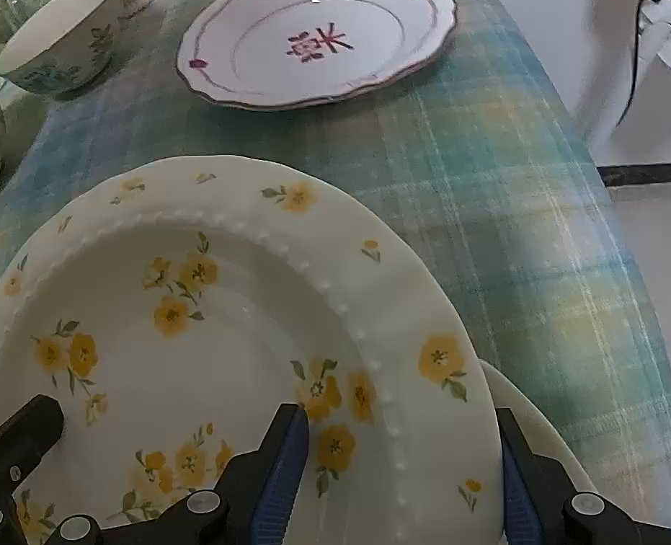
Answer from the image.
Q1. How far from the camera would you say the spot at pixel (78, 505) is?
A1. 5.0 inches, roughly.

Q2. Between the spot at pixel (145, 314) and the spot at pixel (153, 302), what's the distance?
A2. 0.2 inches

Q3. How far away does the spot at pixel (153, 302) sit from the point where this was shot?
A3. It's 5.7 inches away.

